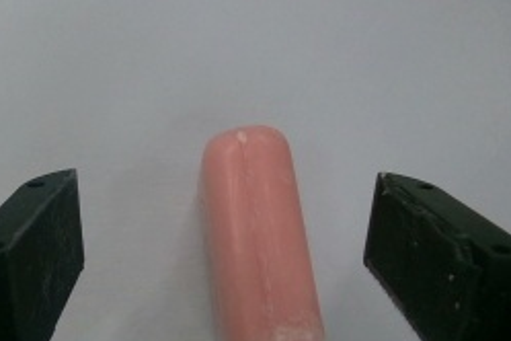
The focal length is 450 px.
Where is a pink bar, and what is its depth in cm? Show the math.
Location: (259, 245)
Opposite edges: (209, 259), (306, 241)
Size in pixels = √((306 − 209)² + (259 − 241)²) = 99 px
True size ≈ 3.1 cm
Depth = focal length × true size ÷ size in pixels = 450 × 3.1 ÷ 99 = 14.1 cm
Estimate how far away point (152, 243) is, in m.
0.187
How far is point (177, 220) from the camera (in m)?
0.190
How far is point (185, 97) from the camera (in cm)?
20.2
